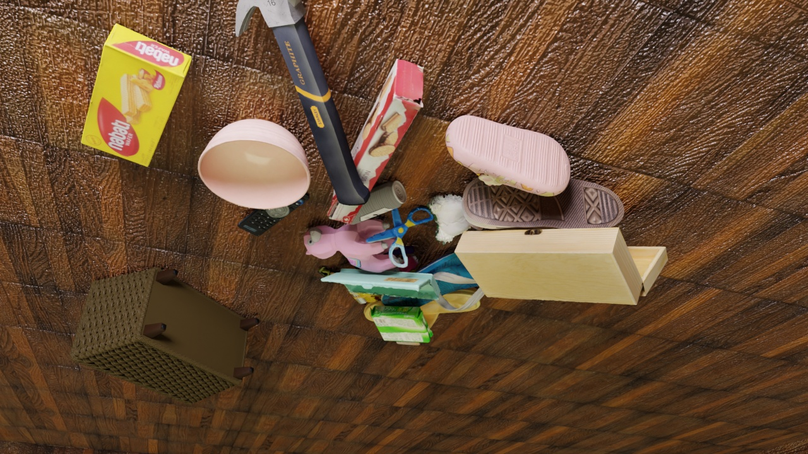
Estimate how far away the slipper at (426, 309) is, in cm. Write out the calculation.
Edge pixels: (364, 317), (480, 303)
Actual size across the line of sight ~ 24.6 cm
Size in pixels = sqrt((480 - 364)**2 + (317 - 303)**2) = 117 px
Focal length ~ 580 px
Distance from the camera = focal length * actual size / size in pixels = 580 * 24.6 / 117 = 121.9 cm
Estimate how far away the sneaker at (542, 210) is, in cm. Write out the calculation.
Edge pixels: (462, 203), (623, 204)
Actual size across the line of sight ~ 25.7 cm
Size in pixels = sqrt((623 - 462)**2 + (204 - 203)**2) = 161 px
Distance from the camera = focal length * actual size / size in pixels = 580 * 25.7 / 161 = 92.6 cm
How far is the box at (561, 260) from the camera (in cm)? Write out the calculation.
Edge pixels: (454, 252), (666, 263)
Actual size across the line of sight ~ 33.4 cm
Size in pixels = sqrt((666 - 454)**2 + (263 - 252)**2) = 212 px
Distance from the camera = focal length * actual size / size in pixels = 580 * 33.4 / 212 = 91.4 cm
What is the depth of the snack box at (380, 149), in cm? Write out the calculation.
Edge pixels: (418, 65), (339, 221)
Actual size across the line of sight ~ 24.3 cm
Size in pixels = sqrt((418 - 339)**2 + (221 - 65)**2) = 175 px
Distance from the camera = focal length * actual size / size in pixels = 580 * 24.3 / 175 = 80.5 cm
